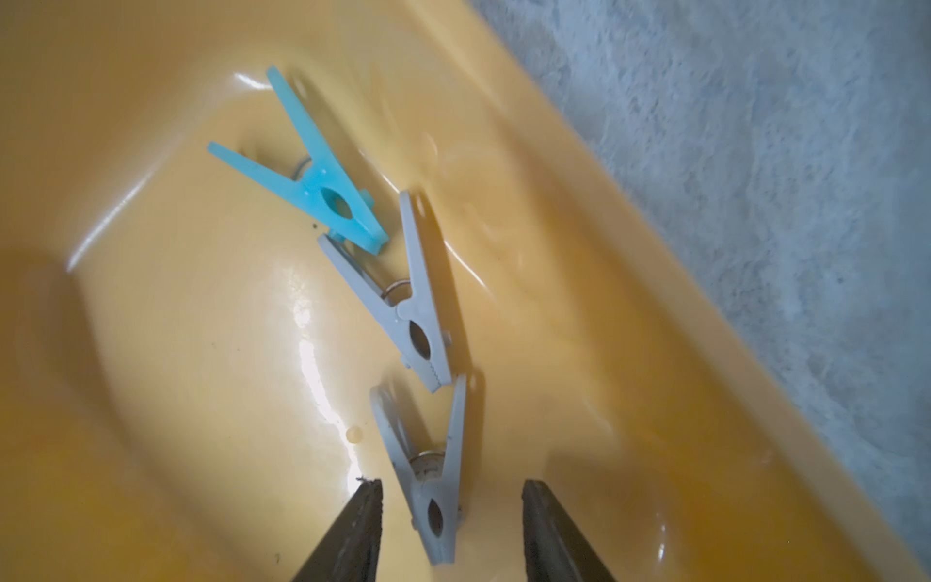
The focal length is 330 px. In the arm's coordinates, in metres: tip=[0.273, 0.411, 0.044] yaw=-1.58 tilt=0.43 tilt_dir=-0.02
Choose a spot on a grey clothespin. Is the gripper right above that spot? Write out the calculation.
Grey clothespin: at (433, 499)
Where the gripper would land: (454, 468)
Offset right in the image ≈ -0.007 m
Offset up in the image ≈ -0.010 m
Image right, in the arm's axes = (cos(yaw), sin(yaw)) = (cos(-1.58), sin(-1.58)) = (-0.009, -1.000)
Image up, in the arm's axes = (-sin(yaw), cos(yaw)) = (1.000, -0.009)
Move = offset right · image right + offset up · image up = -0.007 · (-0.009, -1.000) + (-0.010) · (1.000, -0.009) = (-0.010, 0.007) m
Target = tip + move = (0.273, 0.411) + (-0.010, 0.007) = (0.263, 0.418) m
Length of the move = √((-0.010)² + 0.007²) = 0.012 m
Lined up (within 0.02 m)? 0.012 < 0.02, so yes
